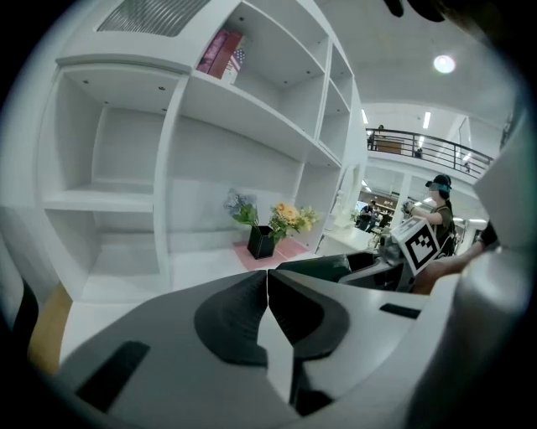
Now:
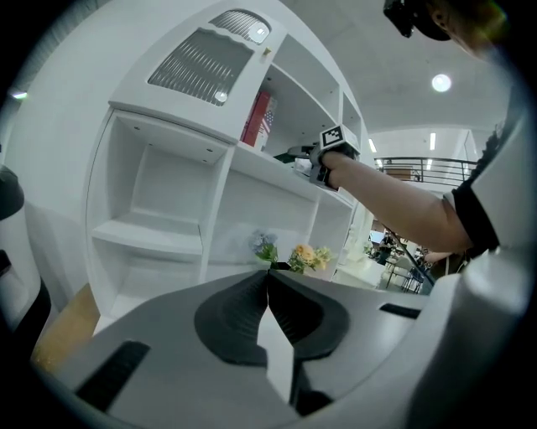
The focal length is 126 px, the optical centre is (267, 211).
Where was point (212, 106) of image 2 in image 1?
[164, 38]
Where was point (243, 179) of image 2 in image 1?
[215, 132]
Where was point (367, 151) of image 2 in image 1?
[358, 116]
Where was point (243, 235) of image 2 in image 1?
[218, 197]
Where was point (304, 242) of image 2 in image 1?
[287, 202]
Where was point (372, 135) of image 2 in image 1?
[365, 105]
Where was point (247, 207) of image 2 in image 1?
[220, 164]
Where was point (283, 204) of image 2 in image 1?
[263, 161]
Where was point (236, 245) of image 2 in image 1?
[211, 208]
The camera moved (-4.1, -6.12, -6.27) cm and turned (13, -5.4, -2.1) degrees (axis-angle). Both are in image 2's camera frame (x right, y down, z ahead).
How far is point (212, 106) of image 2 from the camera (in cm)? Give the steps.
Match in image 1: (164, 38)
Lens distortion: too large to triangulate
Estimated depth ~ 20.4 cm
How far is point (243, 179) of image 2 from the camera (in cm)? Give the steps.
Match in image 1: (215, 132)
Lens distortion: too large to triangulate
Estimated depth ~ 54.4 cm
